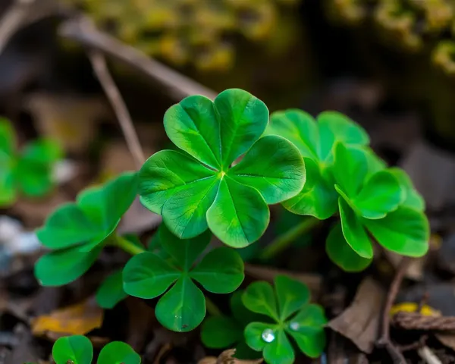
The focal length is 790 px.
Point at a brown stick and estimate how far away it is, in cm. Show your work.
Location: (133, 60)
Opposite edges: (62, 23), (214, 98)
Apparent span = √((214 - 62)² + (98 - 23)²) = 169 px
True span ≈ 4.5 cm
Depth = focal length · true span / apparent span = 790 · 4.5 / 169 = 21.0 cm
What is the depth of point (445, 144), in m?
0.21
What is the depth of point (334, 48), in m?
0.23
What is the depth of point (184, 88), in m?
0.20
